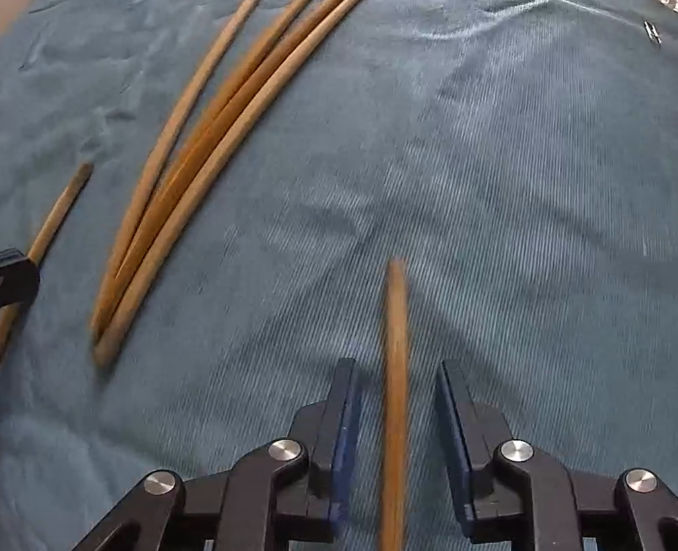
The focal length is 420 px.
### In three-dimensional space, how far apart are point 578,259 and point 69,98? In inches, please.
~11.5 in.

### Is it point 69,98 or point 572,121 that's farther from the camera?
Point 69,98.

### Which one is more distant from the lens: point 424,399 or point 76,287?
Point 76,287.

